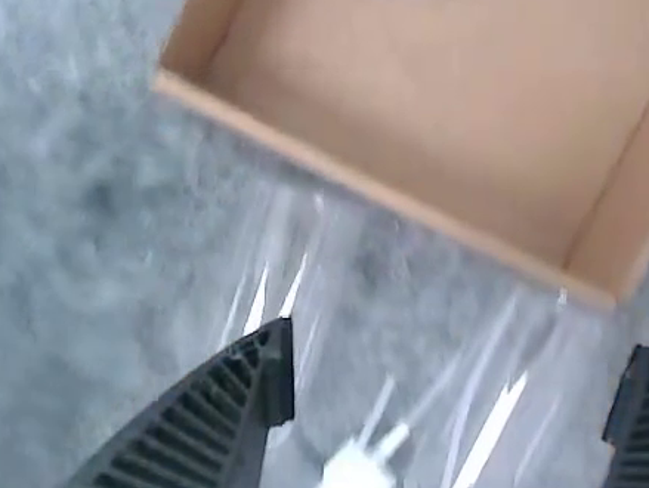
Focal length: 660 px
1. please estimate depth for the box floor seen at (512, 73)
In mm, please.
approximately 249 mm
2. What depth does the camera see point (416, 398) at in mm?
approximately 250 mm
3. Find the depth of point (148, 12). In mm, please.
approximately 255 mm
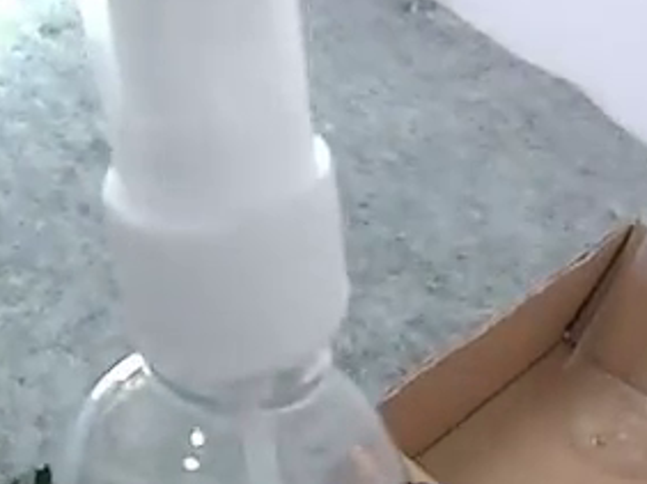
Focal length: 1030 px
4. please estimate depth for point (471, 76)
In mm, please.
approximately 525 mm
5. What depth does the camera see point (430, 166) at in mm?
approximately 446 mm
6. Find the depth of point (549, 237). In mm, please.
approximately 437 mm
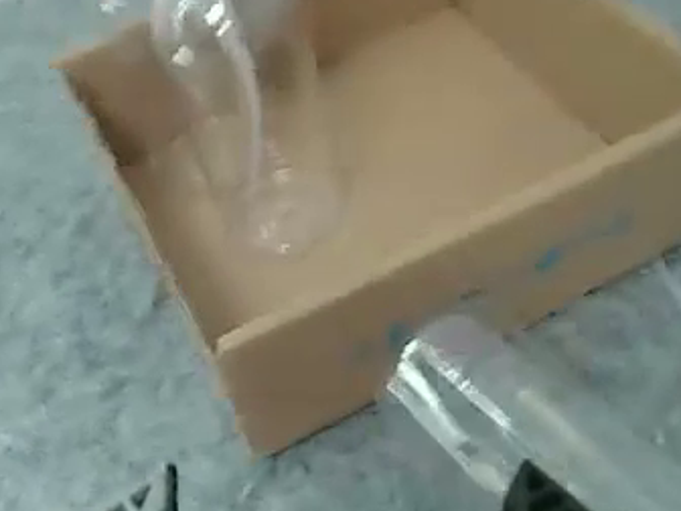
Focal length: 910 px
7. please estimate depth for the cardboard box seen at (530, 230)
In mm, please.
approximately 243 mm
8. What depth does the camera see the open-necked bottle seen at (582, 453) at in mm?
approximately 250 mm
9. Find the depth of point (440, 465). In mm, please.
approximately 253 mm
